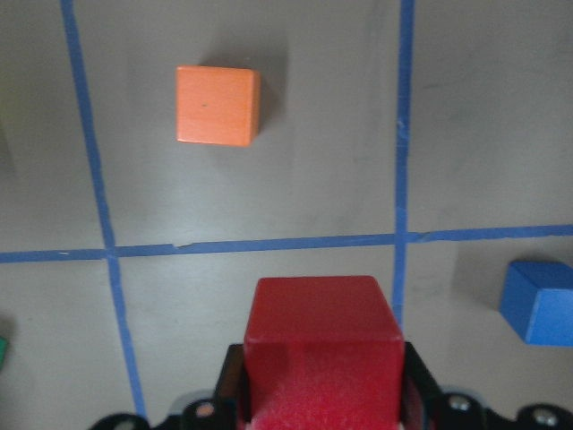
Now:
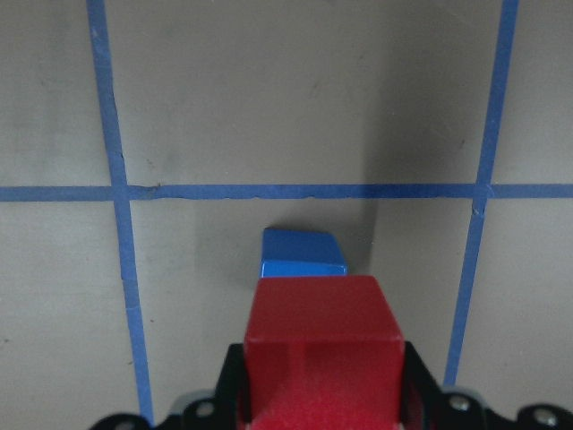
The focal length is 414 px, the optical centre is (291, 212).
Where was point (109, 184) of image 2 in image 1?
[393, 231]
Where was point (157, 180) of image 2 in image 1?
[430, 227]
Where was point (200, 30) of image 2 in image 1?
[478, 116]
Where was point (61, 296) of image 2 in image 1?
hidden
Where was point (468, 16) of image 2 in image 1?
out of view
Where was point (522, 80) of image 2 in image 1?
out of view
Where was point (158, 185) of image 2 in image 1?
[431, 231]
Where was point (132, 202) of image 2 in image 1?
[408, 244]
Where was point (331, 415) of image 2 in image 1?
moved
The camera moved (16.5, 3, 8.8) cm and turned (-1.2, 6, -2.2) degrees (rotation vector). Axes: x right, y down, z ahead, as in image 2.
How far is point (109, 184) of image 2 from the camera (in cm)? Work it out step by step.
In image 1: (393, 231)
Lens distortion: small
Corrected for the turn = (393, 231) rotated by (1.2, -6, 2.2) degrees = (347, 225)
Disparity in x = 347 - 109 = 238 px
Pixels from centre = 347 - 291 = 56 px
Depth = (focal length · move right - pixels from centre · move ahead) / disparity = (414 · 16.5 - 56 · 8.8) / 238 = (6831 - 492.8) / 238 = 6338.2 / 238 = 26.6 cm
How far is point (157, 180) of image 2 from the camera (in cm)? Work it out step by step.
In image 1: (430, 227)
Lens distortion: small
Corrected for the turn = (430, 227) rotated by (1.2, -6, 2.2) degrees = (383, 222)
Disparity in x = 383 - 157 = 226 px
Pixels from centre = 383 - 291 = 92 px
Depth = (focal length · move right - pixels from centre · move ahead) / disparity = (414 · 16.5 - 92 · 8.8) / 226 = (6831 - 809.6) / 226 = 6021.4 / 226 = 26.6 cm
